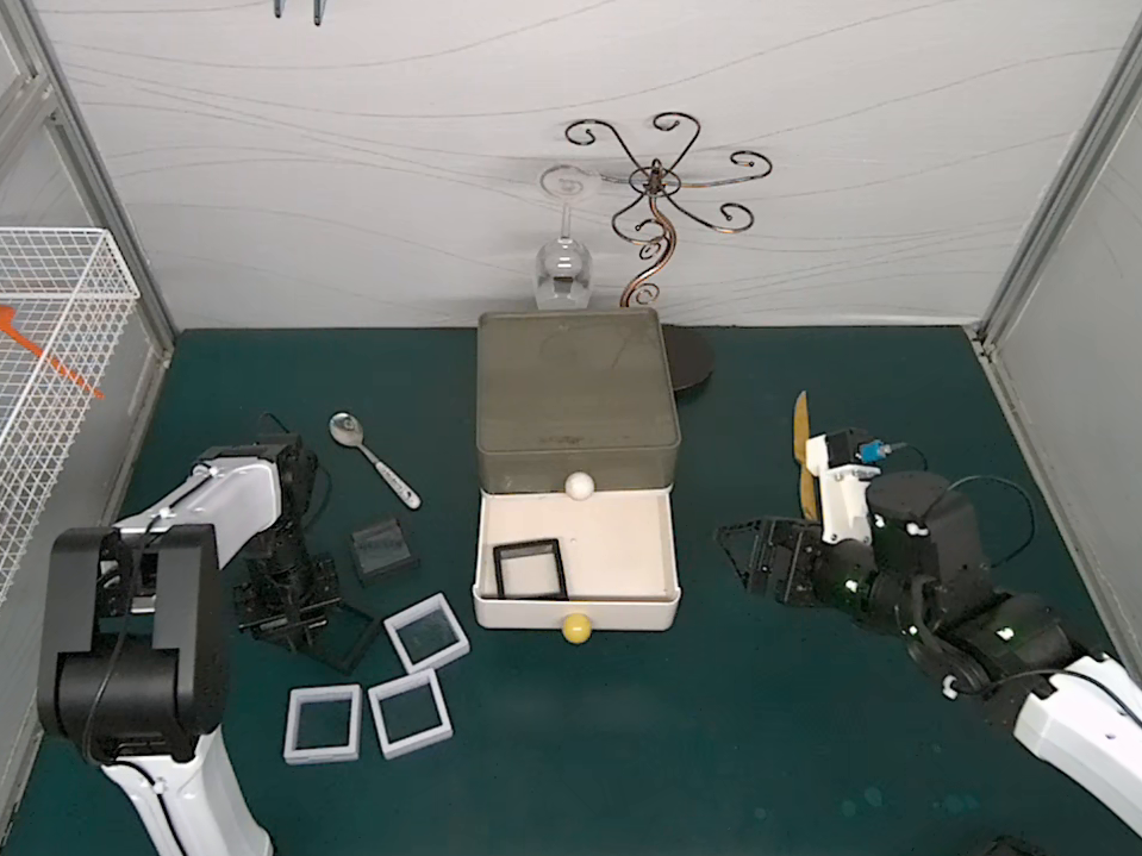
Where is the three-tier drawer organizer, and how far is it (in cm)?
(579, 443), 85.3 cm
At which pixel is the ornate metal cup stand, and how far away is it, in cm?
(643, 220), 87.2 cm
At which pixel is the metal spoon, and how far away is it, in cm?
(343, 426), 111.0 cm
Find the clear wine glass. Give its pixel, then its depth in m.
(562, 266), 0.971 m
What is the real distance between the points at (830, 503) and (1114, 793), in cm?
26.7
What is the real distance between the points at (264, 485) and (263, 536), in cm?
4.3
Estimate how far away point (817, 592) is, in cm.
69.5
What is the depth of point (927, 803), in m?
0.834
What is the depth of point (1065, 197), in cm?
107.3
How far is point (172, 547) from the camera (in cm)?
52.4
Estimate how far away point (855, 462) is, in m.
0.697
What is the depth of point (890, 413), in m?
1.153
